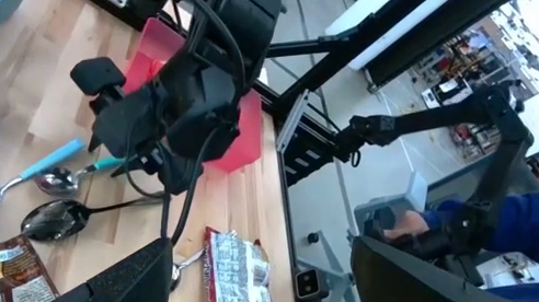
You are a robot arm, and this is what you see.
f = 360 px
Suppose you tipped the photo onto its side so its top edge faced right. Which of the ramen packet @ (237, 266) or the teal plastic handle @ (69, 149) would sit nearer the left edge?
A: the teal plastic handle
B: the ramen packet
B
To find the ramen packet @ (237, 266) in the image after spotting the teal plastic handle, should I look left or right?
A: right
B: left
A
Should a person facing the camera turn right to look at the teal plastic handle?
A: yes
B: no
A
